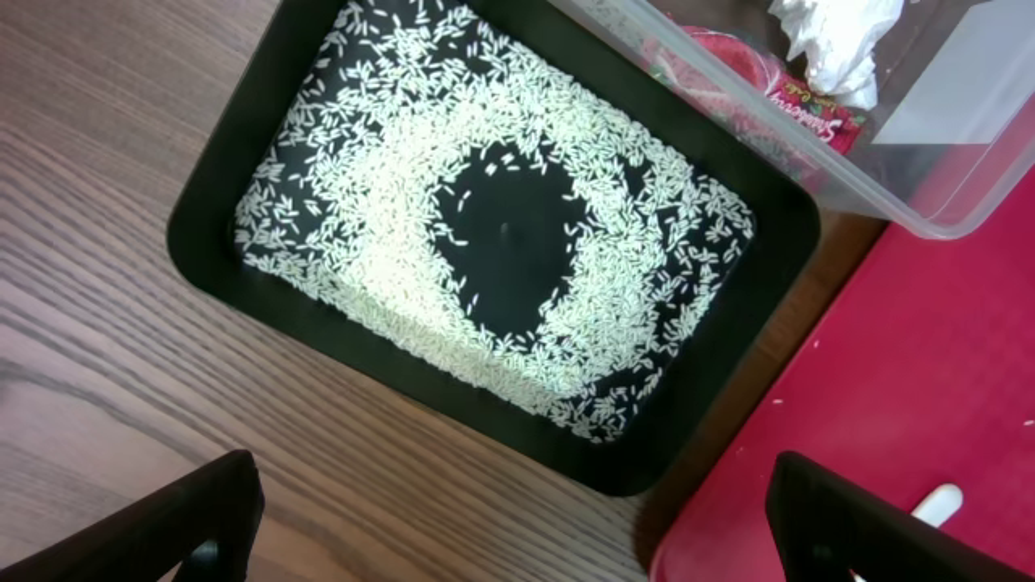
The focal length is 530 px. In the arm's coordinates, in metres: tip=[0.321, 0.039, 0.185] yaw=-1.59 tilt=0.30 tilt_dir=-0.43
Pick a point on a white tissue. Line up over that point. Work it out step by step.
White tissue: pixel (835, 29)
Where the gripper would land: (473, 289)
Gap right in the picture ~ 0.172 m
Gap up in the picture ~ 0.130 m
Picture right, in the arm's axes = (cos(yaw), sin(yaw)) = (cos(-1.59), sin(-1.59)) = (-0.019, -1.000)
Picture up, in the arm's axes = (-sin(yaw), cos(yaw)) = (1.000, -0.019)
Move = gap right * picture right + gap up * picture up = 0.172 * (-0.019, -1.000) + 0.130 * (1.000, -0.019) = (0.127, -0.174) m
Goal = tip + move = (0.321, 0.039) + (0.127, -0.174) = (0.448, -0.135) m
Distance to move = sqrt(0.127**2 + (-0.174)**2) = 0.215 m
Lined up before the move (within 0.02 m)? 0.215 >= 0.02, so no
